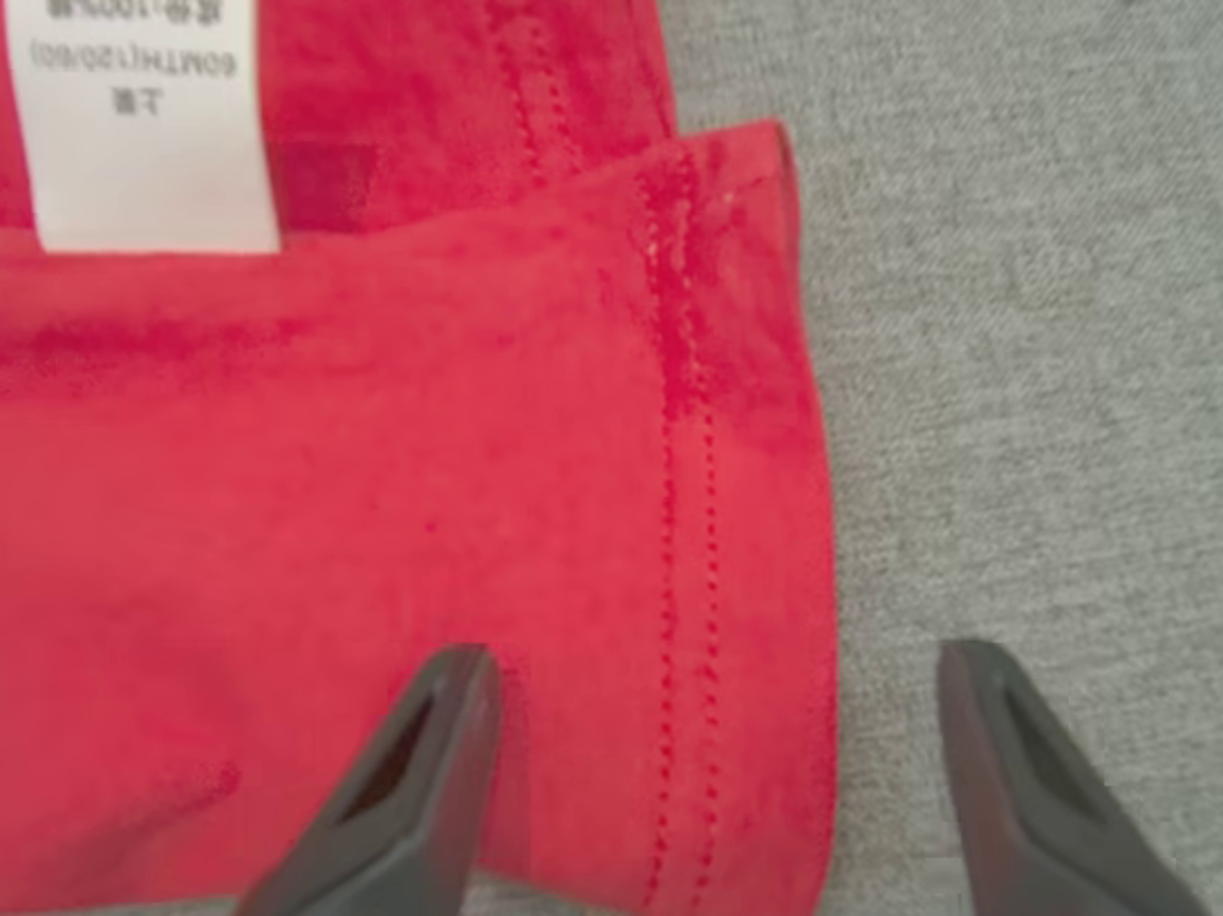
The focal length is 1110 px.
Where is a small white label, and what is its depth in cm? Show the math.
Location: (131, 10)
Opposite edges: (19, 105), (256, 83)
Size in the image = sqrt((256 - 19)^2 + (105 - 83)^2) = 238 px
True size ≈ 2.6 cm
Distance from the camera = focal length * true size / size in the image = 1110 * 2.6 / 238 = 12.1 cm
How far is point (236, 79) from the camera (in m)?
0.115
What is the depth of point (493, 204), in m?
0.137
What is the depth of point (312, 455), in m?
0.129
